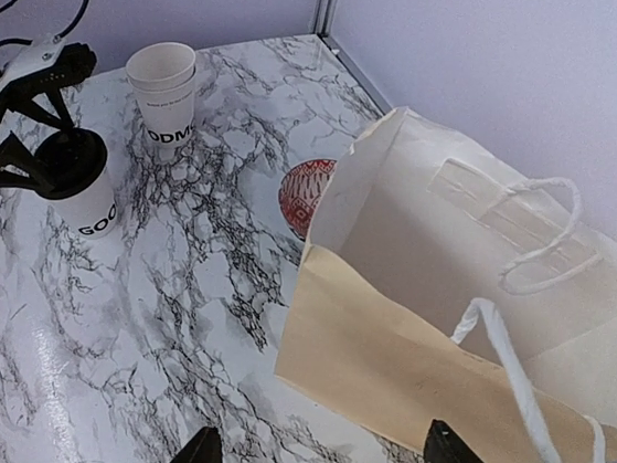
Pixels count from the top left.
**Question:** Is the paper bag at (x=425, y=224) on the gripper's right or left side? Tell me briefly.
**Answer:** Right.

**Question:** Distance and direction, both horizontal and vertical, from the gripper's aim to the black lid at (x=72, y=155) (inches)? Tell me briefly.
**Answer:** 9.6 in left and 1.4 in up.

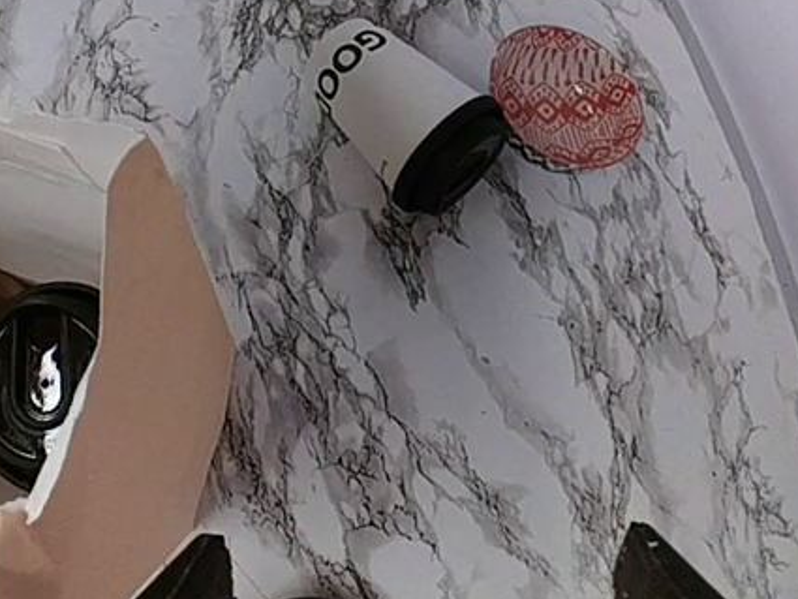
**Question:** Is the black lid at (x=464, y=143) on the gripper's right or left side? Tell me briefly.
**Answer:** Right.

